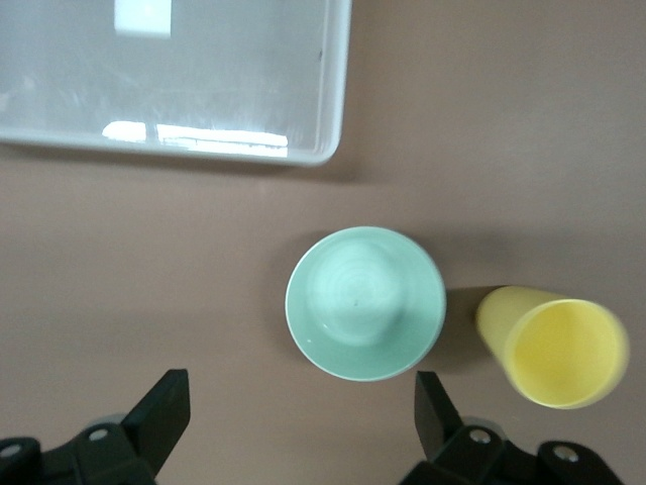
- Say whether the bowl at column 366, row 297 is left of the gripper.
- No
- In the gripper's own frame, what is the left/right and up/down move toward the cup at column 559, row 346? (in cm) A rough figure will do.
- Right 19 centimetres, down 3 centimetres
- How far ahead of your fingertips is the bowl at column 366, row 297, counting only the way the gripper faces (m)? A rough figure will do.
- 0.17 metres
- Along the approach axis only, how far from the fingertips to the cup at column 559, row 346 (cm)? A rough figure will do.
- 14 centimetres
